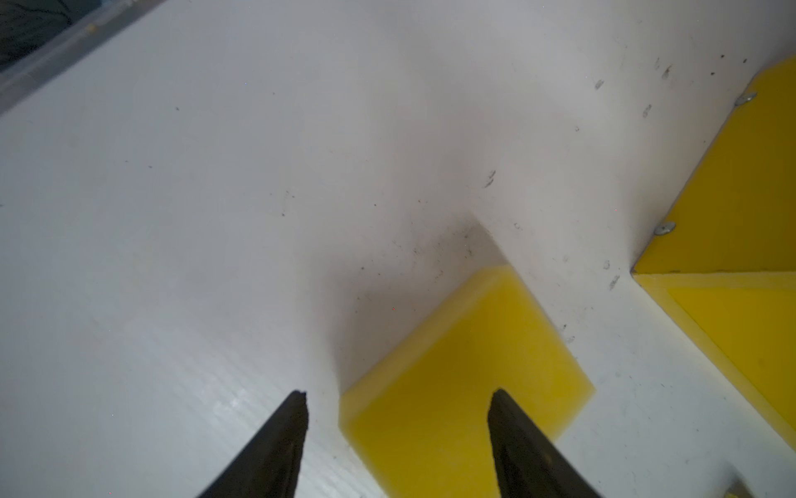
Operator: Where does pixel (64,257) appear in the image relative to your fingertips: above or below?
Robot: above
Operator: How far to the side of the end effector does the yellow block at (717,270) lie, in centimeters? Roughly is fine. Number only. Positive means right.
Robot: +15
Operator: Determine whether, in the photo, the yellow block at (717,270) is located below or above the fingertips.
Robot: above
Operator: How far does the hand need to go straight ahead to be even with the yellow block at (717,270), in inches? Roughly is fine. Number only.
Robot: 2
